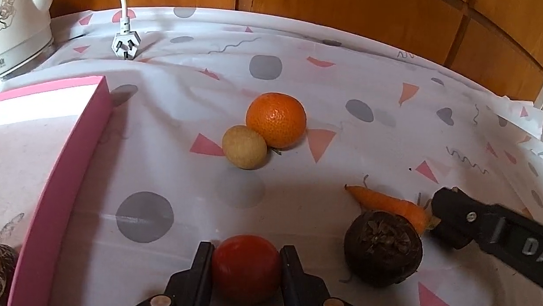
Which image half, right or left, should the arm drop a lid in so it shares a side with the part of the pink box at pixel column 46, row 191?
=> left
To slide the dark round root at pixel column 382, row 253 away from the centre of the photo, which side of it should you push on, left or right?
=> left
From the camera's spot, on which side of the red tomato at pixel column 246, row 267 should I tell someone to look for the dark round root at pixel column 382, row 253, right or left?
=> right
